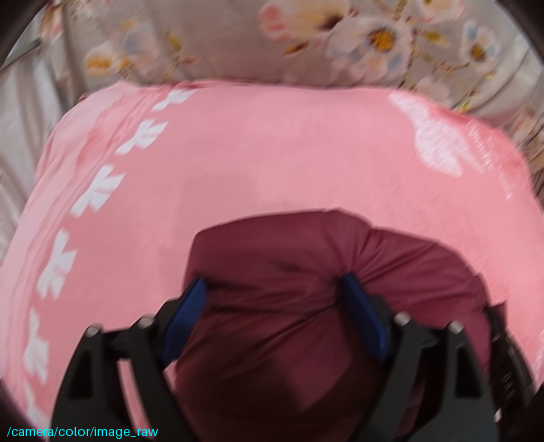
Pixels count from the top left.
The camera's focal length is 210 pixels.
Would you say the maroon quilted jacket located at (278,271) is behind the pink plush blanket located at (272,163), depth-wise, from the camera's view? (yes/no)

no

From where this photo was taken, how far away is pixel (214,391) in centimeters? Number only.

7.8

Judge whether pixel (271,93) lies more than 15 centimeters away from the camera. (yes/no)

yes

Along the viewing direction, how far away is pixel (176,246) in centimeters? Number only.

20.0

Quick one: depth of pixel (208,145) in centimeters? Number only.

30.4

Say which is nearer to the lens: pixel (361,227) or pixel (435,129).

pixel (361,227)

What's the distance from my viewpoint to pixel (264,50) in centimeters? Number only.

34.5

